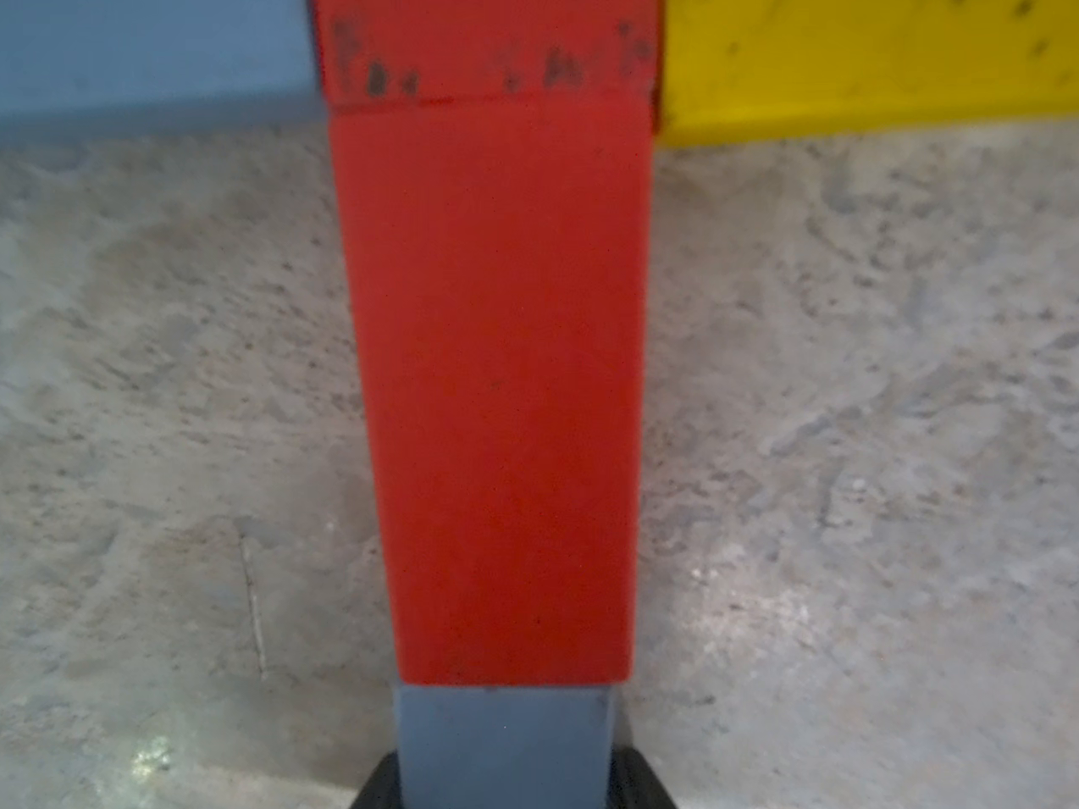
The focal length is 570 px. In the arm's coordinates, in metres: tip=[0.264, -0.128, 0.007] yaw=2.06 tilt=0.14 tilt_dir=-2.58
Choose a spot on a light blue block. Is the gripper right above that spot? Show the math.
Light blue block: pixel (506, 753)
Spot straight below the gripper: (515, 769)
Offset right in the picture: about 0.000 m
Offset up in the picture: about 0.016 m
Picture right, in the arm's axes = (cos(yaw), sin(yaw)) = (cos(2.06), sin(2.06)) = (-0.470, 0.883)
Picture up, in the arm's axes = (-sin(yaw), cos(yaw)) = (-0.883, -0.470)
Move = offset right * picture right + offset up * picture up = 0.000 * (-0.470, 0.883) + 0.016 * (-0.883, -0.470) = (-0.014, -0.008) m
Target = tip + move = (0.264, -0.128) + (-0.014, -0.008) = (0.250, -0.136) m
Length of the move = sqrt((-0.014)^2 + (-0.008)^2) = 0.016 m
Lined up (within 0.02 m)? 0.016 < 0.02, so yes
